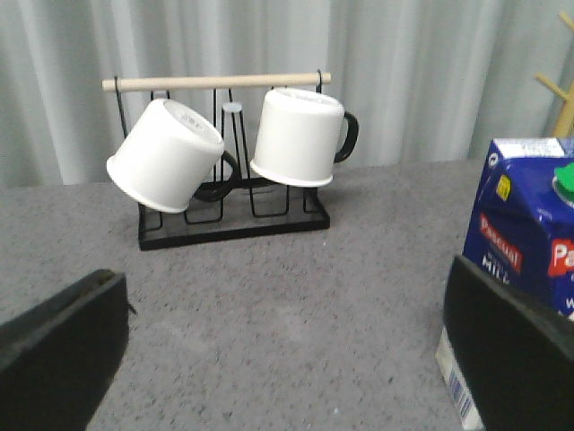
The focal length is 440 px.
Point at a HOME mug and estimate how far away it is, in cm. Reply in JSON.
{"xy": [301, 120], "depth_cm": 43.9}
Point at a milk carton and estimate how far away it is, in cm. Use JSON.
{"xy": [521, 228], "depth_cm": 24.5}
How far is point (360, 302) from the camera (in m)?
0.439
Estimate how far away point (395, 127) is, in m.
0.694
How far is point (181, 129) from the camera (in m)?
0.415
